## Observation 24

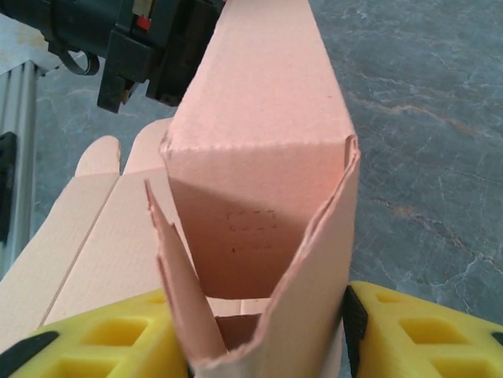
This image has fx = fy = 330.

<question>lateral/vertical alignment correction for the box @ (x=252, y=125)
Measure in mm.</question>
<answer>left by 5 millimeters; up by 51 millimeters</answer>
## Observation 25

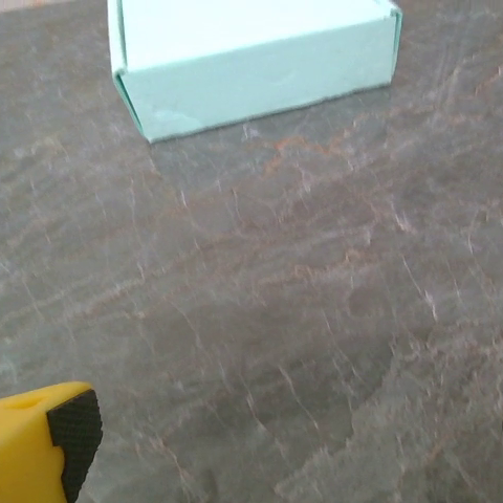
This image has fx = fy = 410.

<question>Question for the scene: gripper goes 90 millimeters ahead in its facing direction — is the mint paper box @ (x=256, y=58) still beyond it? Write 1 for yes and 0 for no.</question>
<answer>1</answer>
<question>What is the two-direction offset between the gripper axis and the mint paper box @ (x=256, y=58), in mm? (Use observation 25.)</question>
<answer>left by 24 millimeters; up by 68 millimeters</answer>
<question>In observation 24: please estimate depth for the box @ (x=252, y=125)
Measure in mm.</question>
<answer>70 millimeters</answer>
